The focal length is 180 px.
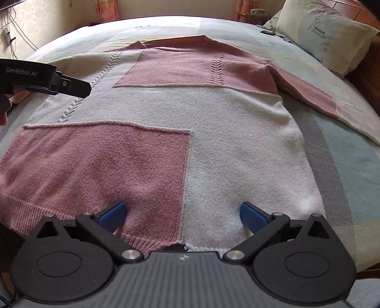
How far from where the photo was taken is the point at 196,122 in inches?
8.18

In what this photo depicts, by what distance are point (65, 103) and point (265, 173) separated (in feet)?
1.05

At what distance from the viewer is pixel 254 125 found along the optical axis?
20.8 centimetres

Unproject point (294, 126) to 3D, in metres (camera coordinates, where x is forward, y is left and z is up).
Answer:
(0.197, -0.144, 0.048)

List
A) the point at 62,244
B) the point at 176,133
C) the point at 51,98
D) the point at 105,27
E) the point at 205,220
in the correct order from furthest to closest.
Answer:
the point at 105,27, the point at 51,98, the point at 176,133, the point at 205,220, the point at 62,244

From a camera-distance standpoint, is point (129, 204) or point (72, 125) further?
point (72, 125)

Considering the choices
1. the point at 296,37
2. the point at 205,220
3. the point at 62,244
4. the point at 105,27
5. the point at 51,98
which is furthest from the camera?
the point at 105,27

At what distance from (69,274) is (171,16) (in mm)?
1448

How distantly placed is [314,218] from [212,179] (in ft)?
0.34

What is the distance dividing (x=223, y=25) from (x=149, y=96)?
34.98 inches

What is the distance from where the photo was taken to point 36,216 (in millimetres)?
130

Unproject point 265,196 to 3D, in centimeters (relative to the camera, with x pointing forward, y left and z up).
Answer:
(15.0, -7.5, -3.1)

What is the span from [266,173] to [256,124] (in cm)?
7.6

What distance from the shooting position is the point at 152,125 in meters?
0.21

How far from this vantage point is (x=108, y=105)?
23.0cm

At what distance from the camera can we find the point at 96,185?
6.10 inches

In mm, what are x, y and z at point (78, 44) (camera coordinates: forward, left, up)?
(550, 472, 532)

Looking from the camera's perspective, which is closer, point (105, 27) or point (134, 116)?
point (134, 116)

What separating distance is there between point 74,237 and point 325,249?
4.64 inches

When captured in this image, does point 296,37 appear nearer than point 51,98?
No

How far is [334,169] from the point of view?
17.7cm

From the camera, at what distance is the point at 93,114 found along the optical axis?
0.22 m

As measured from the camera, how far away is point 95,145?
18.1 cm
